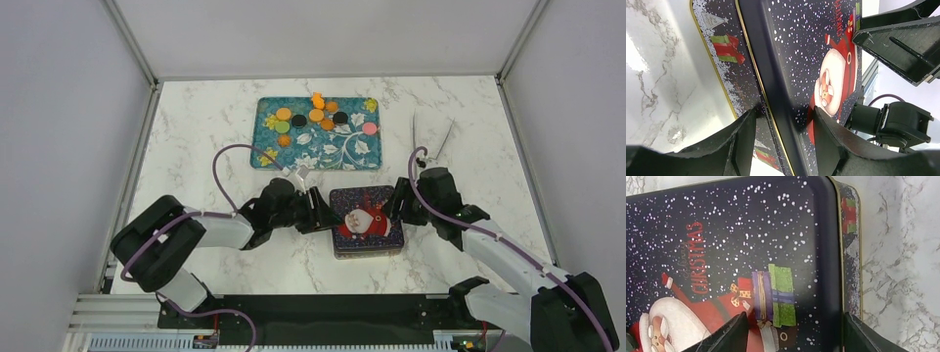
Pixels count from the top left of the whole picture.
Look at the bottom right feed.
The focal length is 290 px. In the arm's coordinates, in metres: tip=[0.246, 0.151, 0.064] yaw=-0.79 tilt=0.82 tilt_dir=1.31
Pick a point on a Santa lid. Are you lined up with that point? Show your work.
Santa lid: at (719, 244)
Going straight down, the gripper lands at: (794, 322)
Error right in the image: about -0.039 m
Error up in the image: about 0.039 m
Image right, in the arm's axes = (cos(yaw), sin(yaw)) = (cos(-0.79), sin(-0.79)) = (0.704, -0.710)
Image up, in the arm's axes = (-sin(yaw), cos(yaw)) = (0.710, 0.704)
Move = error right * image right + error up * image up = -0.039 * (0.704, -0.710) + 0.039 * (0.710, 0.704) = (0.000, 0.055) m
New position = tip + move = (0.246, 0.151) + (0.000, 0.055) = (0.246, 0.206) m
Length of the move = sqrt(0.000^2 + 0.055^2) = 0.055 m
Lined up (within 0.02 m)? 0.055 >= 0.02, so no
